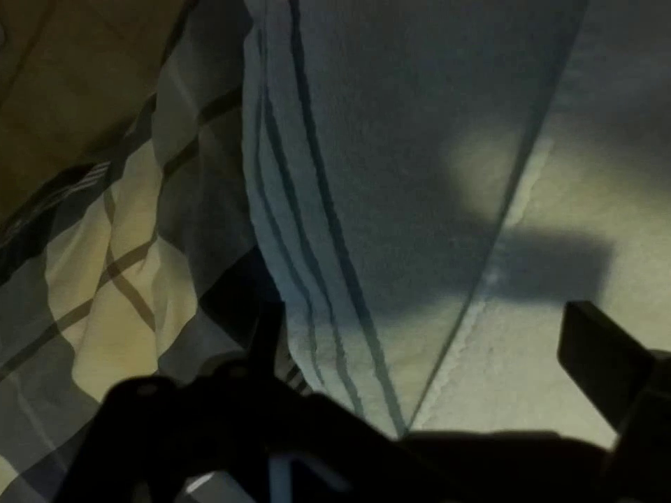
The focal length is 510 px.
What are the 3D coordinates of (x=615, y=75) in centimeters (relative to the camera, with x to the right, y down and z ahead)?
(9.2, -5.8, 17.0)

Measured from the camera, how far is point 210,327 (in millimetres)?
338

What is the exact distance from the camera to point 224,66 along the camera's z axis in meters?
0.312

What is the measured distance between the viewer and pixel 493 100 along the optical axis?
18.7 cm

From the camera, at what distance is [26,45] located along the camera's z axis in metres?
1.072

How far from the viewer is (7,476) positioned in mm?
463

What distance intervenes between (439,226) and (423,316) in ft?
0.142

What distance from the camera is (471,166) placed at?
0.199 m

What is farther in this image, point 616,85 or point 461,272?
point 461,272

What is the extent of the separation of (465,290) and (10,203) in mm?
1335

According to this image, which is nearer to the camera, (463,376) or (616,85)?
(616,85)

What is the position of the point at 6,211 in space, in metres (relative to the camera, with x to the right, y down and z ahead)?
(-0.807, -0.099, 1.254)

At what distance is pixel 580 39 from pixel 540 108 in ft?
0.080

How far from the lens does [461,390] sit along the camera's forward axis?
22.8cm

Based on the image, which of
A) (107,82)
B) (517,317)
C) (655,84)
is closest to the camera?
(655,84)

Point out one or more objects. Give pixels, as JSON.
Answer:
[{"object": "towel", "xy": [382, 175]}]

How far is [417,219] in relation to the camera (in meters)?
0.211

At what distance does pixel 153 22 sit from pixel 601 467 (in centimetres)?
112.9
